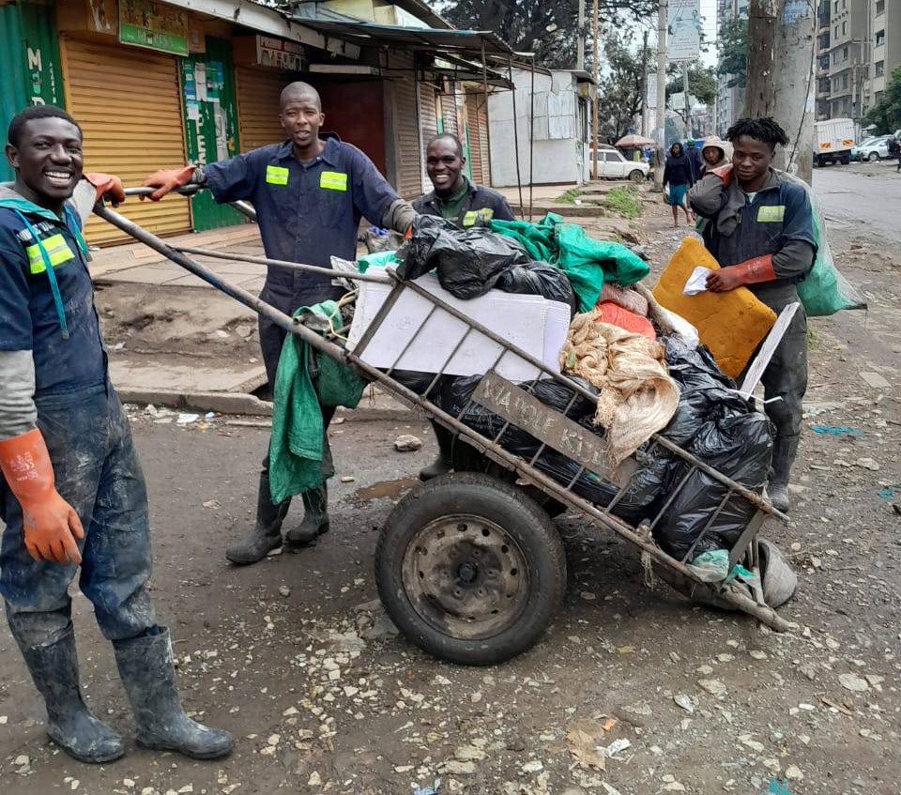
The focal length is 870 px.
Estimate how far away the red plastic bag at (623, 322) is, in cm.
332.2
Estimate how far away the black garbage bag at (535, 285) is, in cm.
299.2
